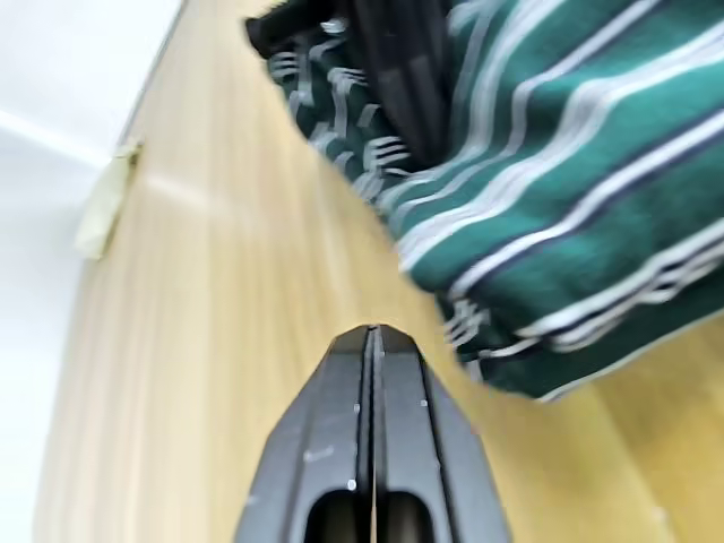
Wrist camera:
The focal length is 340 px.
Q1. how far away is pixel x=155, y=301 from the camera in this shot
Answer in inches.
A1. 13.3

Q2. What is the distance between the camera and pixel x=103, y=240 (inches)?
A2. 22.5

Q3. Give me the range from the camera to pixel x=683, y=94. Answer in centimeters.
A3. 6.1

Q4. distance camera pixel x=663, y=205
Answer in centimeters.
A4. 6.3

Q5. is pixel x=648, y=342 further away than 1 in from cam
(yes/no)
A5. yes

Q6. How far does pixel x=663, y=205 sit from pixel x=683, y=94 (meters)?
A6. 0.020

